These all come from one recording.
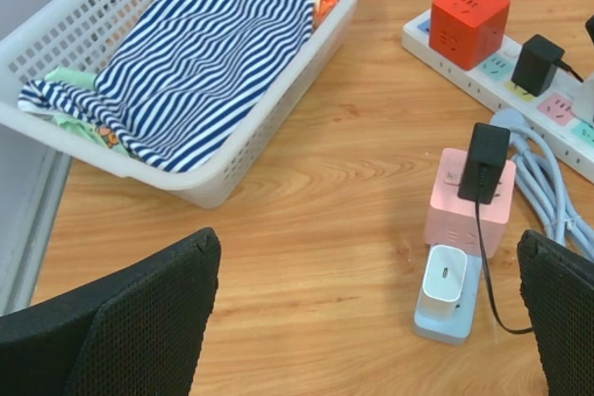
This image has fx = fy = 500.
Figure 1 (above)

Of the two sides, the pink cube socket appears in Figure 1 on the right.
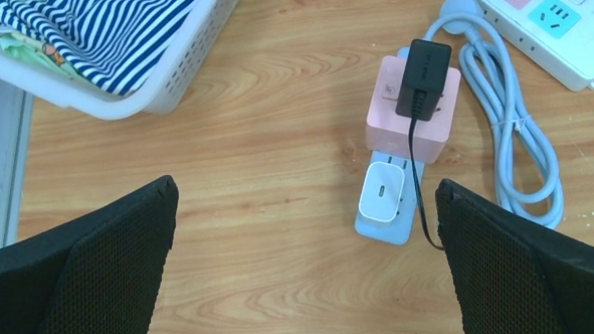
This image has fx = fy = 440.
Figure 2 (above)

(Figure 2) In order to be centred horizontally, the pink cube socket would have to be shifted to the left.
